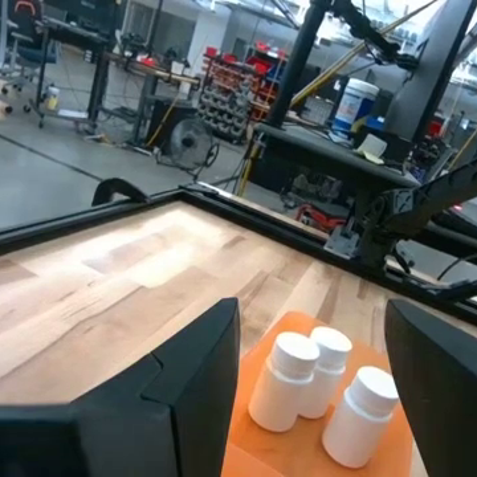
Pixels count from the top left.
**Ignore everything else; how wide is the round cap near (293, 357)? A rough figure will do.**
approximately 32 millimeters

